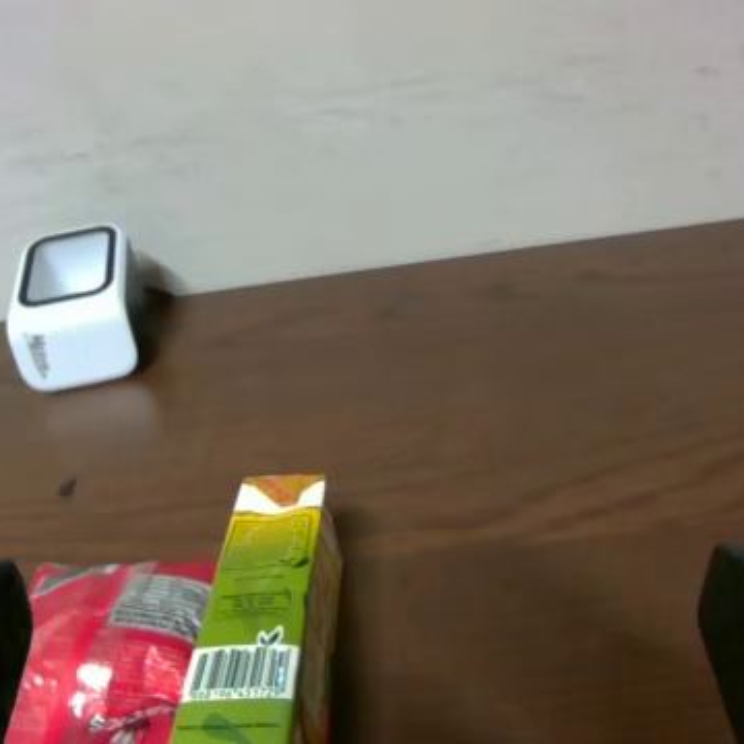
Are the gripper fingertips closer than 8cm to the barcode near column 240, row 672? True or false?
False.
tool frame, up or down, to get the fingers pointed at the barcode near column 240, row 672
Down.
